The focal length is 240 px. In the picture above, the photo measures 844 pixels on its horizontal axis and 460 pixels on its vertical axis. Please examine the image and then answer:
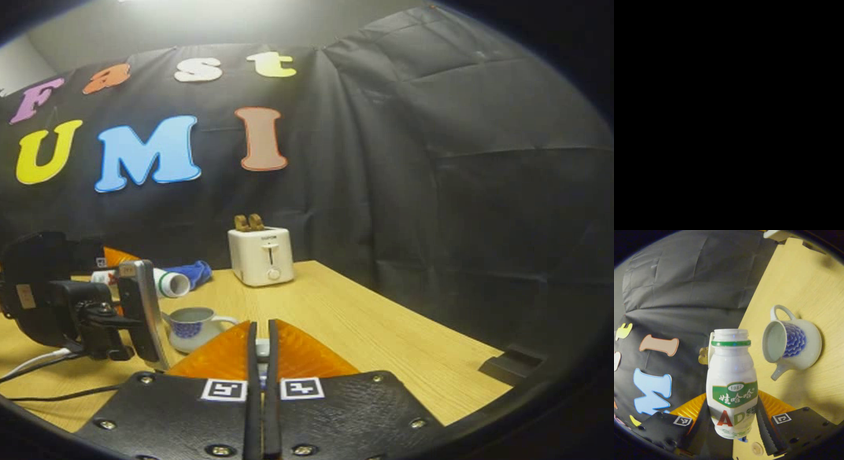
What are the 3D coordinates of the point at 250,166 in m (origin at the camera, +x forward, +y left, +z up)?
(0.752, 0.179, 0.243)

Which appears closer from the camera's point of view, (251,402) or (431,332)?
(251,402)

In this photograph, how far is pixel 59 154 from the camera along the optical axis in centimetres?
41.3

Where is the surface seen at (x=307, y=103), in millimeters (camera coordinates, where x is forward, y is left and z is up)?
(805, -37, 561)

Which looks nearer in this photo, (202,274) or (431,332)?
(431,332)

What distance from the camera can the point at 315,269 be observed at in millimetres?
723

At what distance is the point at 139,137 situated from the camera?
0.600 meters

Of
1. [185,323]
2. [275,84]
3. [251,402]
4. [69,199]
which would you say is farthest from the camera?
[275,84]

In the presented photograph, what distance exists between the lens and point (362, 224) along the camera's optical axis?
2.530 ft

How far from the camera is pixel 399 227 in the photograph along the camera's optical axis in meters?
0.697

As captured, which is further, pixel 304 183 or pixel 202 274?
pixel 304 183

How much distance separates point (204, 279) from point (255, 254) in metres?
0.185

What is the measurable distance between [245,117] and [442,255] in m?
0.814

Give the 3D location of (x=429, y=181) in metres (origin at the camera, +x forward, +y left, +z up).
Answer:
(0.616, -0.379, 0.166)

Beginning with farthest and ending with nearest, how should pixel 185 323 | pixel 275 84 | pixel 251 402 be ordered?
pixel 275 84 → pixel 185 323 → pixel 251 402

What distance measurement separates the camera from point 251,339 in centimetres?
10.6

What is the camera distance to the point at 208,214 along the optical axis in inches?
28.26

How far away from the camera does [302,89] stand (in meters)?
0.801

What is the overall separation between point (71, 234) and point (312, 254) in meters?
0.887

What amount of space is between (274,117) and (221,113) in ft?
0.620

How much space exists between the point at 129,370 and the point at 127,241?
0.599m

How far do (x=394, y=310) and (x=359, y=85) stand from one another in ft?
2.691

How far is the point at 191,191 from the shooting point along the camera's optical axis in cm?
69.0
